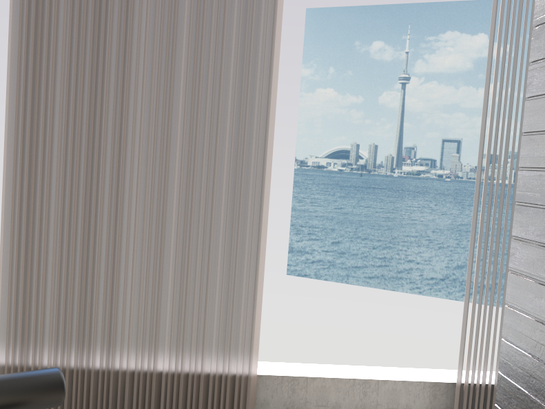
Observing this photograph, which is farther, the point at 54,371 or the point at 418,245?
the point at 418,245

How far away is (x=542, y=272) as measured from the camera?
6.78 ft

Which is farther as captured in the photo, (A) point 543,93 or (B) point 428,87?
(B) point 428,87

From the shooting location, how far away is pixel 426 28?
3089 centimetres

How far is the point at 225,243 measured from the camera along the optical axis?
2633 mm

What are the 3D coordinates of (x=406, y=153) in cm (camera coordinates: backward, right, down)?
(-3147, 685, -260)

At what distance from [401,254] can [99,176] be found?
30.2m

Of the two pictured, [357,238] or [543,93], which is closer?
[543,93]

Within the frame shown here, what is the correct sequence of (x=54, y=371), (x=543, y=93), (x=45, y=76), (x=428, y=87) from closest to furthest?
(x=54, y=371), (x=543, y=93), (x=45, y=76), (x=428, y=87)

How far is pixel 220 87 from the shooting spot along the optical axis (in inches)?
102

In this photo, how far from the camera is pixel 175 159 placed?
2583mm

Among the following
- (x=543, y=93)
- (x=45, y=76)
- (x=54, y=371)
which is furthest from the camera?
(x=45, y=76)

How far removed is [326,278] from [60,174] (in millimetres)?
31408

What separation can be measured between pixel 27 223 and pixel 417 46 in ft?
101

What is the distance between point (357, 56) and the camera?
32.4 meters

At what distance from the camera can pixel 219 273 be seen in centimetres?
264

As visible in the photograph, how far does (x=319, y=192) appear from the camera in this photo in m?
33.4

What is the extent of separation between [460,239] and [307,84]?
452 inches

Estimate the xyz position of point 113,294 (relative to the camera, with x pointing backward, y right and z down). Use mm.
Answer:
(-2612, -686, 389)

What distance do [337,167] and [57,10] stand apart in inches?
1214

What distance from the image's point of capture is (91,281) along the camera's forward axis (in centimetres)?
258

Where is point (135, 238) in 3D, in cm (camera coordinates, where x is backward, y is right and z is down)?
(-259, -59, 15)

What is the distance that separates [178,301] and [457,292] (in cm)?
2990
